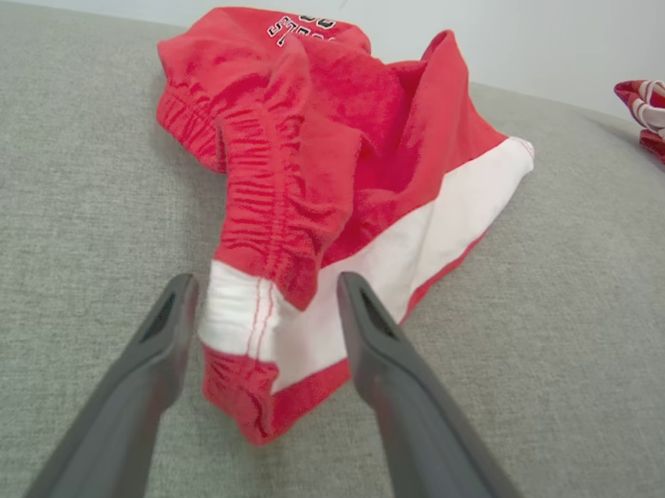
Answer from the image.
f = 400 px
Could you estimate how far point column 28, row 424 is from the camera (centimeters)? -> Approx. 9.9 centimeters
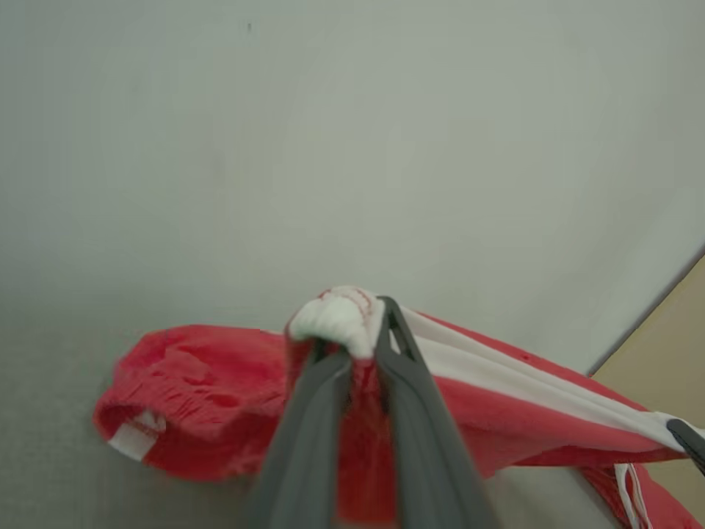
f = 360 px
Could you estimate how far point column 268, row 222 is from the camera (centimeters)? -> Approx. 47.3 centimeters
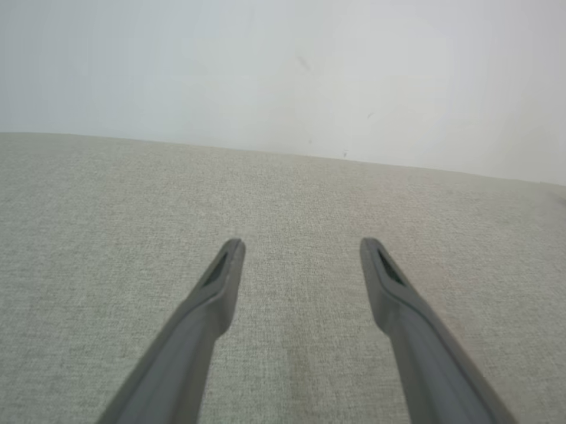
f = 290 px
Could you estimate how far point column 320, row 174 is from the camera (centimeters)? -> Approx. 32.8 centimeters
